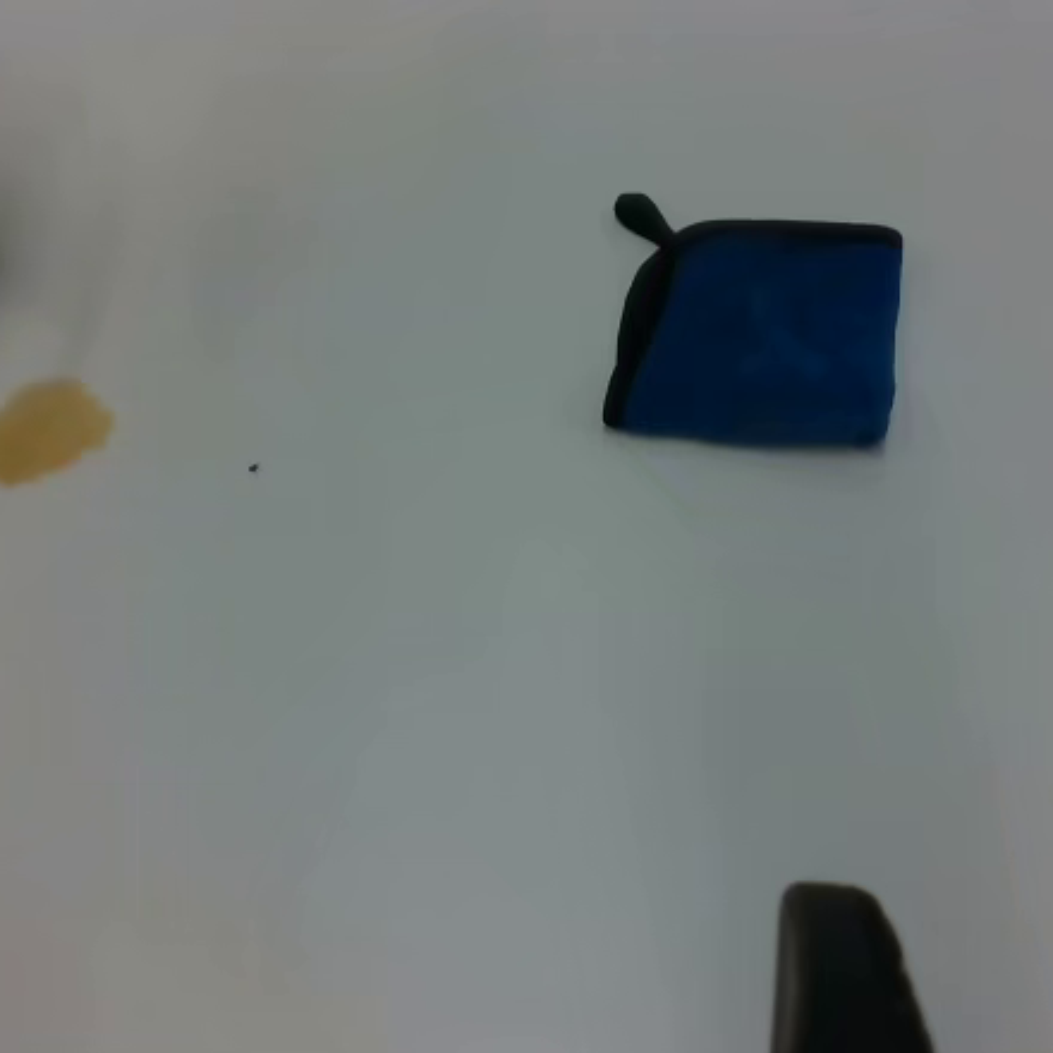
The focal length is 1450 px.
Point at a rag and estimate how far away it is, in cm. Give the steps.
Location: (767, 336)
Opposite edges: (622, 316), (895, 334)
Size in pixels = sqrt((895 - 622)^2 + (334 - 316)^2) = 274 px
Physical size: about 11.2 cm
Depth = focal length * physical size / size in pixels = 1450 * 11.2 / 274 = 59.3 cm
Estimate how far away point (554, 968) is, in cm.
48.0
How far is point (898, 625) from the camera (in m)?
0.540
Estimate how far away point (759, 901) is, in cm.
48.7
